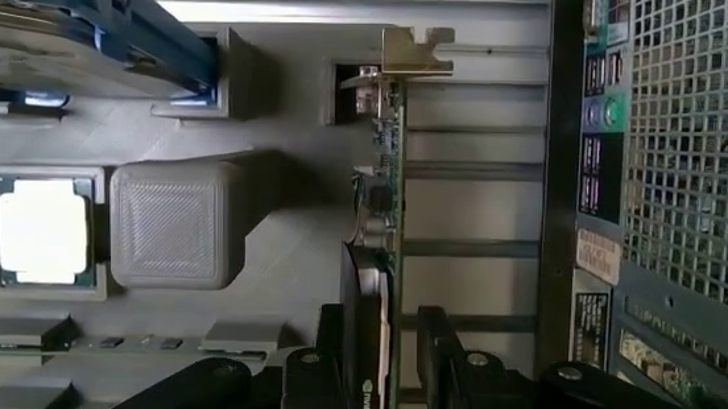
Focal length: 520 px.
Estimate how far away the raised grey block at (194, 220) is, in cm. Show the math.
Real span ≈ 2.9 cm
Opposite edges: (194, 159), (196, 288)
Span in the image = √((196 - 194)² + (288 - 159)²) = 129 px
Distance = focal length · real span / span in the image = 520 · 2.9 / 129 = 11.7 cm
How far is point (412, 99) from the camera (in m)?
0.260
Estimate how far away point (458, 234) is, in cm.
26.4
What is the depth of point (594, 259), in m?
0.224
